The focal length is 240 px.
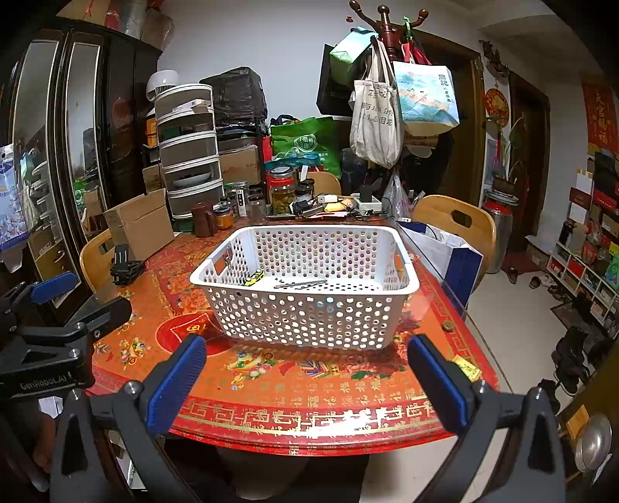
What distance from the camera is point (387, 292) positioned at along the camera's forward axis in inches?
10.29

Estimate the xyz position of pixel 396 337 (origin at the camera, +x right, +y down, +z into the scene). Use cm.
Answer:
(14.8, 11.9, 35.7)

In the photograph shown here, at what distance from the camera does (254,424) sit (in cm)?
24.7

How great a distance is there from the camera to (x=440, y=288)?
46.0 cm

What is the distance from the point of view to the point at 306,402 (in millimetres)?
274

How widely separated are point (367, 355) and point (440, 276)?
0.298m

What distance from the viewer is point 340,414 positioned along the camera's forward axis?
254 millimetres

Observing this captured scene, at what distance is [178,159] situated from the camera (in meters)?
0.743

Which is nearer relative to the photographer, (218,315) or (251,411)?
(251,411)

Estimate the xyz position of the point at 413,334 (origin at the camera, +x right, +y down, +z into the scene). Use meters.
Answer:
(0.180, 0.116, 0.359)

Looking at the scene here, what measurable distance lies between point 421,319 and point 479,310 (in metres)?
1.492

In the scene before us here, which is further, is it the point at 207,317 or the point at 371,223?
the point at 371,223

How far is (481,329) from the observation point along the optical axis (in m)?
1.244

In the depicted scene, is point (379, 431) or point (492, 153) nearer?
point (379, 431)

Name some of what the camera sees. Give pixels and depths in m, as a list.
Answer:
- coin (448, 326): 0.355 m
- small yellow toy car (255, 276): 0.480 m
- metal fork (312, 283): 0.488 m
- round red table (310, 402): 0.273 m
- white perforated basket (310, 321): 0.302 m

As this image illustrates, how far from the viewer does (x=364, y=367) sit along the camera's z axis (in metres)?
0.316

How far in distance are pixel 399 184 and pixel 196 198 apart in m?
0.894

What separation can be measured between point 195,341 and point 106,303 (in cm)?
8.1
